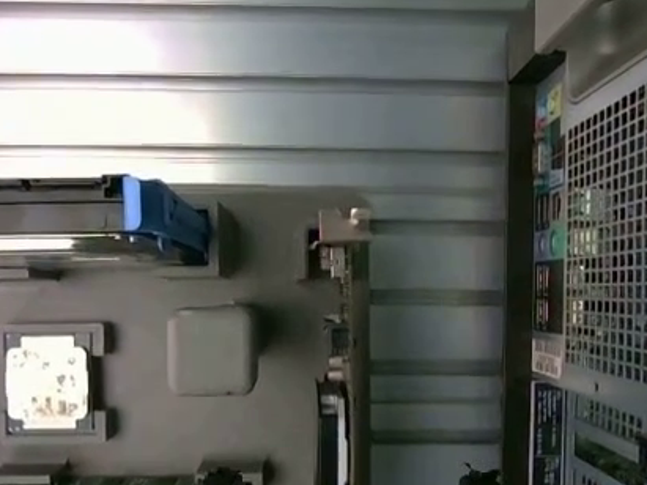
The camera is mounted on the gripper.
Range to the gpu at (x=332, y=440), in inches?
Roughly 10.4 in
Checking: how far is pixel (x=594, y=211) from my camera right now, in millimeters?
Roughly 272 mm
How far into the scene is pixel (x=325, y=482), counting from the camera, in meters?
Roughly 0.265 m
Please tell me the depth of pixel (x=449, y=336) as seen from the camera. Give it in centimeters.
Roughly 35.0 cm
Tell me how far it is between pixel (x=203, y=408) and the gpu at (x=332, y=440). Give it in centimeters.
Roughly 10.2 cm
